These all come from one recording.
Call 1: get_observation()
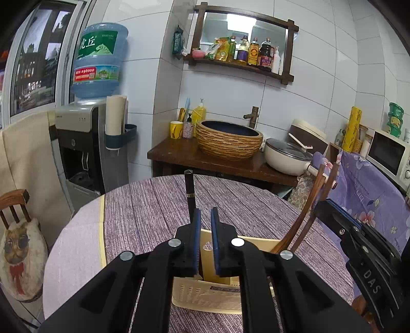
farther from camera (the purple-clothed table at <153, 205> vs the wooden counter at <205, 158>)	wooden counter
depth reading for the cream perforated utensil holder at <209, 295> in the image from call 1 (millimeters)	138
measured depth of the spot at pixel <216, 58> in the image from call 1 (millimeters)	820
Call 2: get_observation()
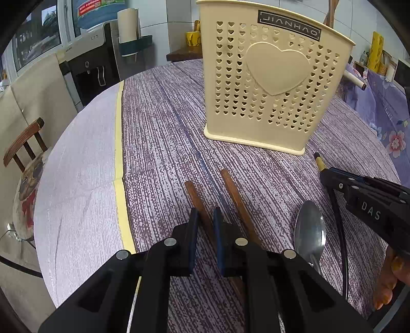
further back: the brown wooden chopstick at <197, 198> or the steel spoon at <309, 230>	brown wooden chopstick
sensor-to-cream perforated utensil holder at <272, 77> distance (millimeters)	110
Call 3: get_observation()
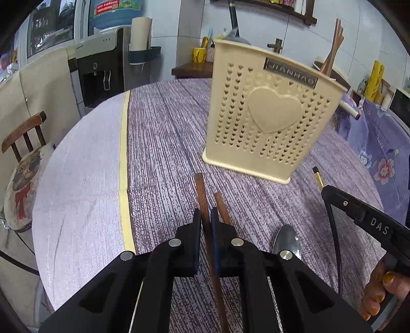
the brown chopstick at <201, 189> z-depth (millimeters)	178
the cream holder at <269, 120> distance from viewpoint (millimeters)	147
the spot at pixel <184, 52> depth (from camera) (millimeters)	713
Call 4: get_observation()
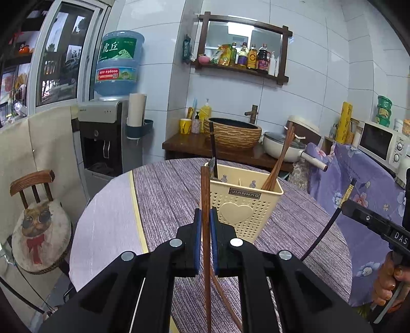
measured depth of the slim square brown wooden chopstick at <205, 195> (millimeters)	114
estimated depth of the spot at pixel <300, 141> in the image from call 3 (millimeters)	154
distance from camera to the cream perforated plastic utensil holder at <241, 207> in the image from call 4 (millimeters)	260
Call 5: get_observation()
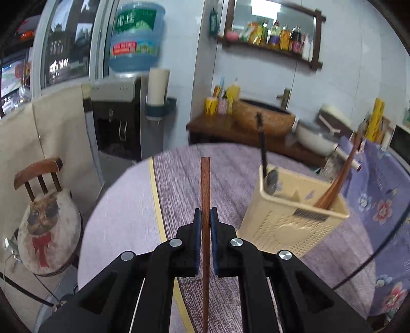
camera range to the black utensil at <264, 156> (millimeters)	200
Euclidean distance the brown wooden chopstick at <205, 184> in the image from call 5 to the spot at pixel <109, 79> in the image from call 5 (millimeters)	739
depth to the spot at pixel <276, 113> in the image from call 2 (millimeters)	140
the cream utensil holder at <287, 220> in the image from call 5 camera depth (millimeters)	169
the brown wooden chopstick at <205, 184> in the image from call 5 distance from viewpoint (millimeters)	115
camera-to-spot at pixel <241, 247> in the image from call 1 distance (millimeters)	73
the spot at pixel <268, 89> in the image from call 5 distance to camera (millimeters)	963
